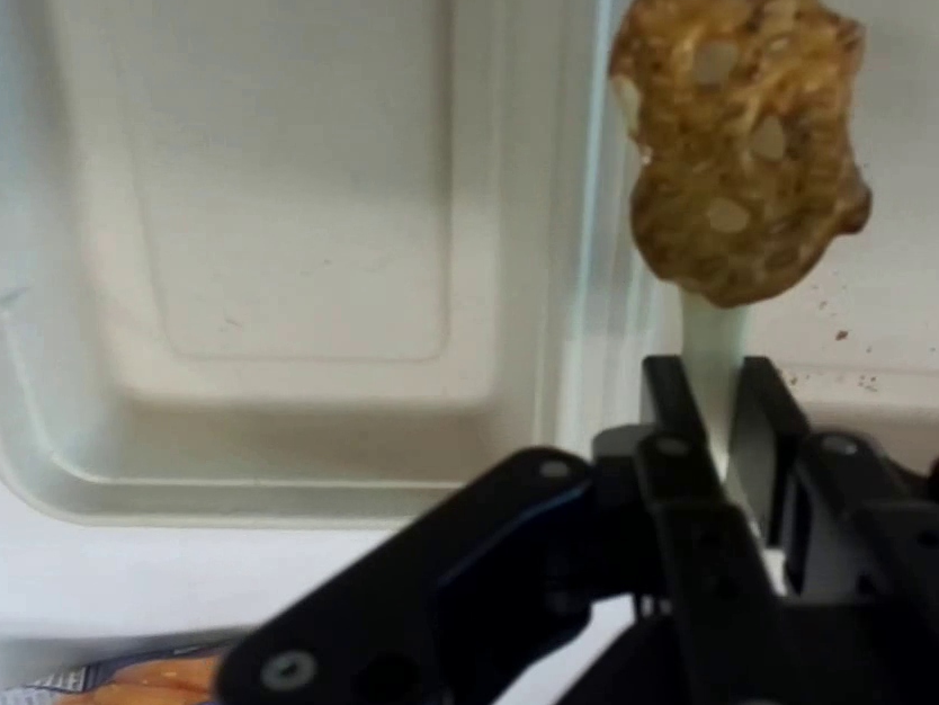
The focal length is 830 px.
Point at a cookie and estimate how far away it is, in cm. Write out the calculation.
Pixel: (745, 128)
Endpoints: (629, 130), (850, 120)
Apparent span = √((850 - 629)² + (130 - 120)²) = 221 px
True span ≈ 3.7 cm
Distance = focal length × true span / apparent span = 830 × 3.7 / 221 = 13.9 cm
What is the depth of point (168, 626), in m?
0.273
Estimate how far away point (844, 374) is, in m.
0.248
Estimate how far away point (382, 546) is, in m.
0.103
